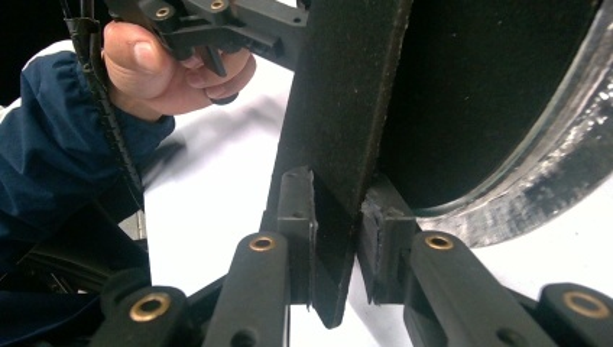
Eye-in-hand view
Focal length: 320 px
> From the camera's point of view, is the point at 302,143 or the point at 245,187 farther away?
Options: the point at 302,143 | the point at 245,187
the point at 245,187
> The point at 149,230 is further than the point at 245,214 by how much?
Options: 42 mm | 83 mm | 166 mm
42 mm
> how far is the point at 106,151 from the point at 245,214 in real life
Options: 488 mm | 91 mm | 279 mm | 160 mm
160 mm
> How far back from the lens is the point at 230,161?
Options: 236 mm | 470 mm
236 mm
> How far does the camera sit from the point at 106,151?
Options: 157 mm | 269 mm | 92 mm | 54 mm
269 mm
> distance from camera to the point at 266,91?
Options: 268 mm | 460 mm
268 mm
